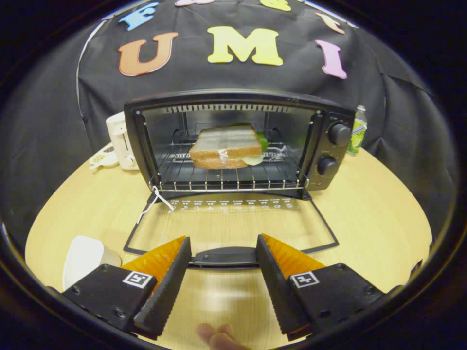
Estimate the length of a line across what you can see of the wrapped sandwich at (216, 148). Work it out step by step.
Physical size ~ 10.1 cm
Edge pixels: (188, 152), (261, 144)
Size in the image = sqrt((261 - 188)**2 + (152 - 144)**2) = 73 px
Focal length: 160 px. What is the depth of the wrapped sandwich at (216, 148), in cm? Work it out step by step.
Depth = focal length * physical size / size in the image = 160 * 10.1 / 73 = 22.1 cm
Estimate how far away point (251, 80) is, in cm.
53.7
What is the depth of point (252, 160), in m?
0.22
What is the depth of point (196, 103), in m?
0.17
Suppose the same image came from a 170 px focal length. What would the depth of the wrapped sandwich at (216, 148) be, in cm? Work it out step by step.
Depth = focal length * physical size / size in the image = 170 * 10.1 / 73 = 23.5 cm
